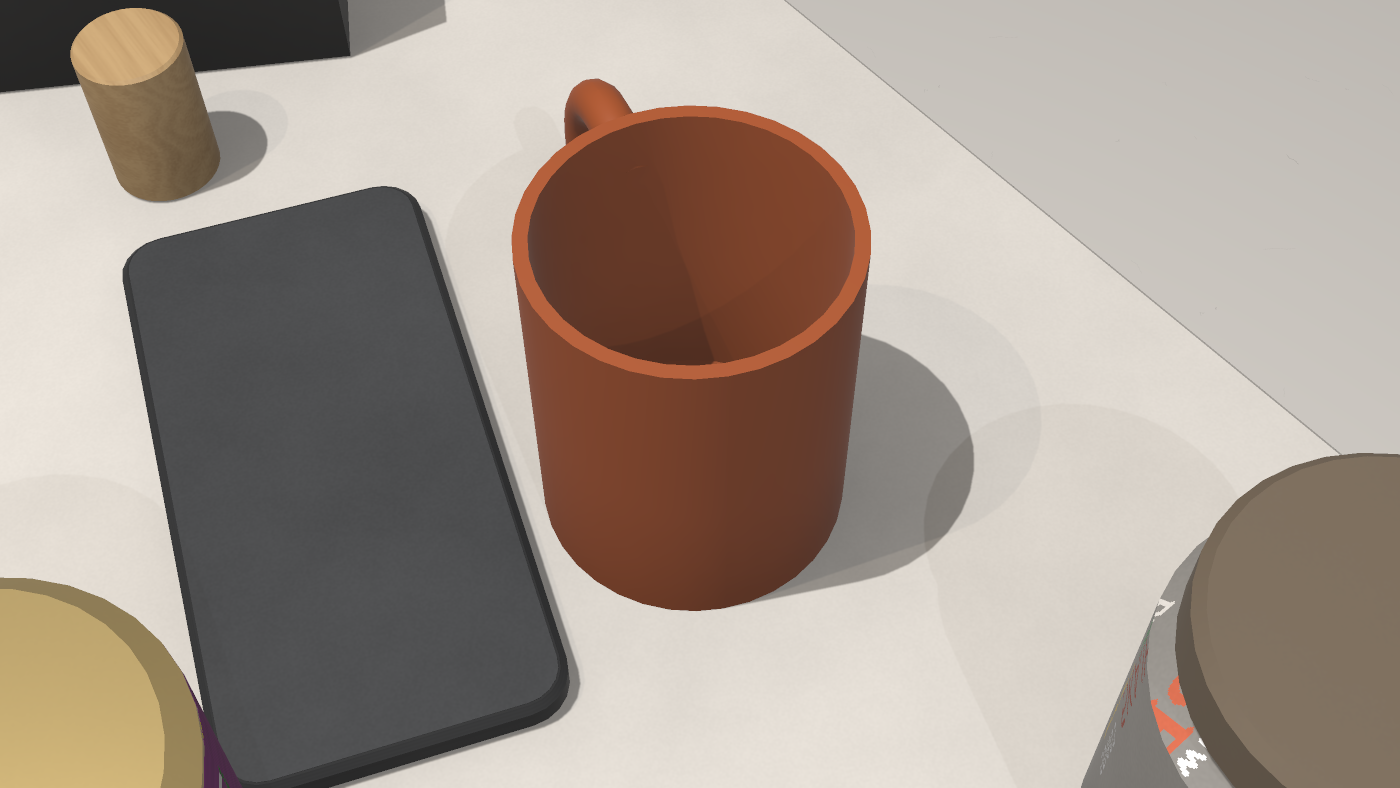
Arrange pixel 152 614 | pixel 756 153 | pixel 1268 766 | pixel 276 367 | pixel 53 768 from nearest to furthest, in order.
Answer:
pixel 53 768
pixel 1268 766
pixel 756 153
pixel 152 614
pixel 276 367

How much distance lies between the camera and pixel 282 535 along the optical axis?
38.4 centimetres

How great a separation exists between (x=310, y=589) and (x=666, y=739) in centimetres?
8.2

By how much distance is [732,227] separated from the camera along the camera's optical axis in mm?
377

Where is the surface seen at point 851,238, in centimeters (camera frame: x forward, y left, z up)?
(33.9, -2.9, 3.0)

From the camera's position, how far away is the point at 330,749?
0.355 metres

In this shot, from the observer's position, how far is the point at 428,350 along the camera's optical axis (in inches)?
16.25

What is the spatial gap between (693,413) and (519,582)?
75 mm

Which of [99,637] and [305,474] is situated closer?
[99,637]

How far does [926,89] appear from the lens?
1.572 metres

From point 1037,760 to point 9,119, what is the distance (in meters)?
0.308

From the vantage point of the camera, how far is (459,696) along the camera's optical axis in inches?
14.23

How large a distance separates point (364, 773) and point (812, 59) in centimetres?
22.9

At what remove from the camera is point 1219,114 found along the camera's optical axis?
1.554 metres

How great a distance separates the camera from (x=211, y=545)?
382 mm

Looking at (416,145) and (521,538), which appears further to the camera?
(416,145)

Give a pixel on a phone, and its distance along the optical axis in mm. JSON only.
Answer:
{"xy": [336, 495], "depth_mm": 390}

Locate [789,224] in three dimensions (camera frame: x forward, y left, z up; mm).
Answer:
(366, -18, 35)
